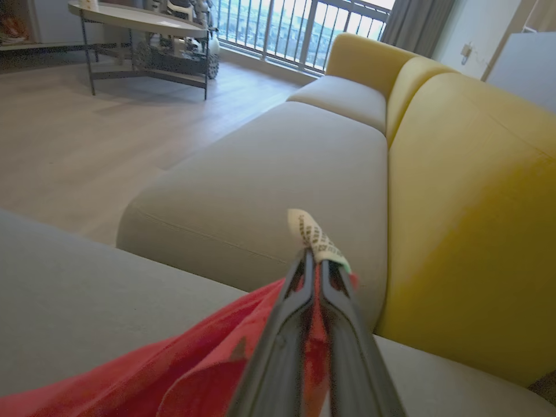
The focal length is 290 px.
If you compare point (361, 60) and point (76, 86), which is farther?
point (361, 60)

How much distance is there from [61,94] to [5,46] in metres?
0.51

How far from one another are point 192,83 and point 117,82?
20.26 inches

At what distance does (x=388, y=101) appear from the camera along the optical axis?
223.5 cm

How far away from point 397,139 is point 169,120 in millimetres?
1337

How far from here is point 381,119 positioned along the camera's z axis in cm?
154.9

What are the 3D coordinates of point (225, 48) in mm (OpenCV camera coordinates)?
(-641, -1967, 3783)

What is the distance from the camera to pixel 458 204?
464 millimetres

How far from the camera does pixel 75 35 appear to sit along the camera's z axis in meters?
2.29

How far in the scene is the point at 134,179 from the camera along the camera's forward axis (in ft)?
4.18

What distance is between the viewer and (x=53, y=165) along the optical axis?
4.130 feet

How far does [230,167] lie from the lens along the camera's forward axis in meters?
0.74

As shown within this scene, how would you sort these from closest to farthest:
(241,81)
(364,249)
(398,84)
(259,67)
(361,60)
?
(364,249) < (398,84) < (361,60) < (241,81) < (259,67)

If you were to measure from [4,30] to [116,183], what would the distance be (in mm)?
1667

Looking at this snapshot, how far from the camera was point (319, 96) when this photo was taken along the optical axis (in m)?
1.61

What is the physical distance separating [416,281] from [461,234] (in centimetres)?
12.8

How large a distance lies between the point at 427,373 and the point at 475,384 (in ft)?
0.27

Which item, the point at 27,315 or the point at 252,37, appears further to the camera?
the point at 252,37

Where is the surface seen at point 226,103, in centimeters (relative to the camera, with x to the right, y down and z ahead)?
(-39.1, -80.2, 234.0)

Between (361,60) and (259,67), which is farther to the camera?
(259,67)

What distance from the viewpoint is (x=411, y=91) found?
141.9cm

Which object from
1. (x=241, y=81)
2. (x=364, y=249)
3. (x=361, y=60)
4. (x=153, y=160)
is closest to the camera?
(x=364, y=249)

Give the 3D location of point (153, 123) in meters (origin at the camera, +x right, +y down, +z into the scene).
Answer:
(-0.708, -0.488, 1.783)
